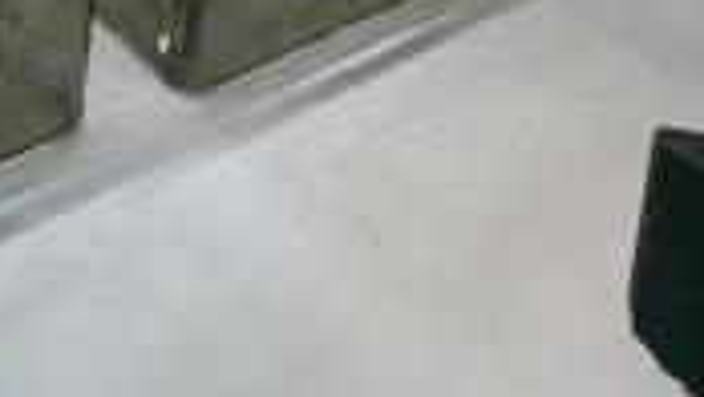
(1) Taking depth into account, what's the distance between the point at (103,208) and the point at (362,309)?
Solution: 7.6 centimeters
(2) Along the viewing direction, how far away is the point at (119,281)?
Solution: 22.3 centimeters
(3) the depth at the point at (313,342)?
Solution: 22.8 centimeters
